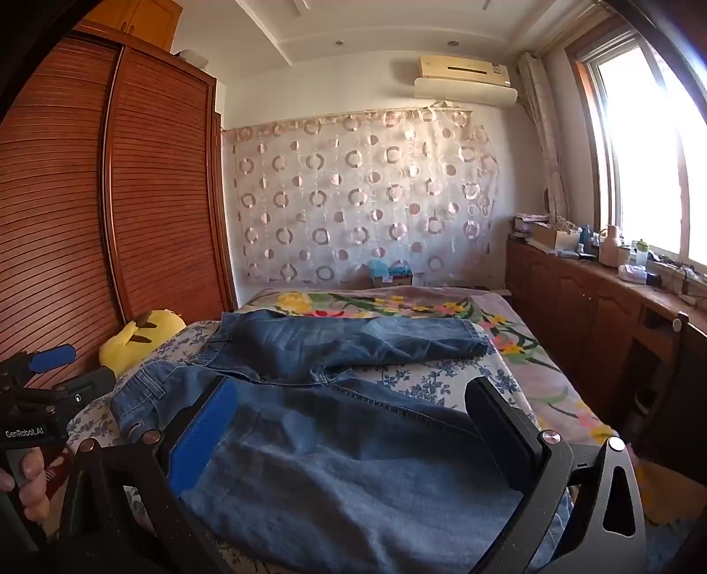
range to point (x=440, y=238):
2.13 metres
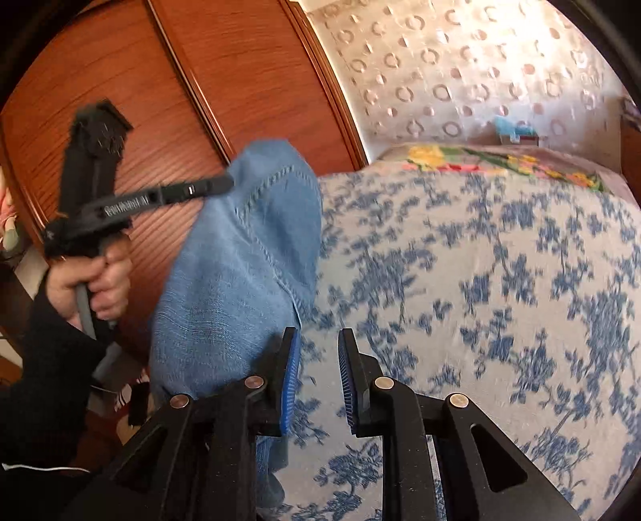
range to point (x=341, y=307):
0.26 metres
